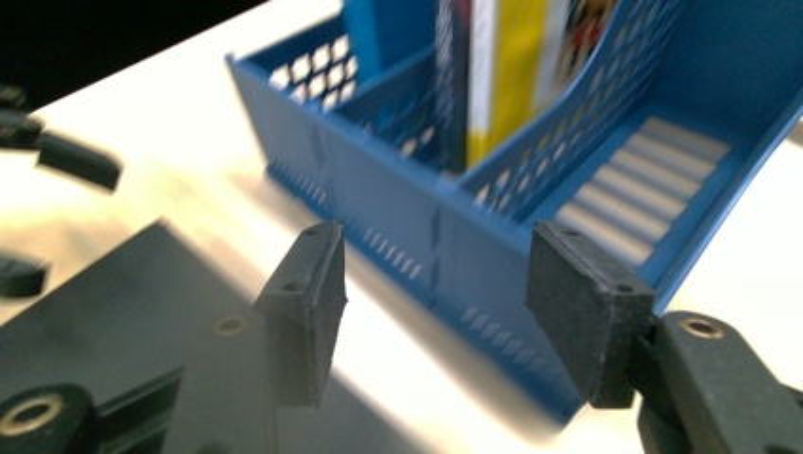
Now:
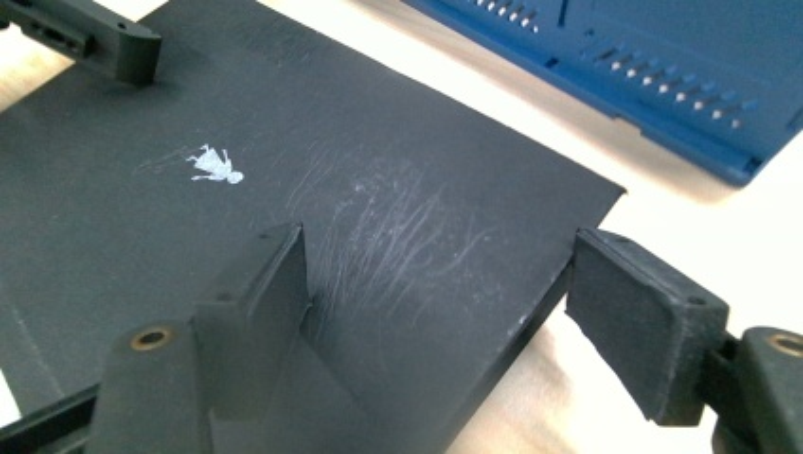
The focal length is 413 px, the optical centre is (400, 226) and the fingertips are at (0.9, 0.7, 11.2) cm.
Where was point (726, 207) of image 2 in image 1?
[552, 450]
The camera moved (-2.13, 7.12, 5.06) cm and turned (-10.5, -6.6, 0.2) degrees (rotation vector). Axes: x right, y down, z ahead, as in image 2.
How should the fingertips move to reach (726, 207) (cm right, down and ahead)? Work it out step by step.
Same point in image 1: (552, 450)
Lens distortion: small
Corrected for the turn = (552, 450) rotated by (10.5, 6.6, -0.2) degrees = (595, 367)
Shift in y = 367 − 207 = 160 px
Pixels from centre = 367 − 226 = 141 px
Depth = (focal length × move down − pixels from centre × move ahead) ÷ shift = (413 × 7.12 − 141 × 5.06) ÷ 160 = (2940.56 − 713.46) ÷ 160 = 2227.1 ÷ 160 = 13.9 cm
Right of the camera = (x − centre x) × depth ÷ focal length = (726 − 400) × 13.9 ÷ 413 = 11.0 cm
Down from the camera = (y − centre y) × depth ÷ focal length = (207 − 226) × 13.9 ÷ 413 = -0.6 cm
From the fingertips = (right, down, depth) − fingertips = (11.0, -0.6, 13.9) − (0.9, 0.7, 11.2) = (10.1, -1.3, 2.7) cm
Between the fingers? no
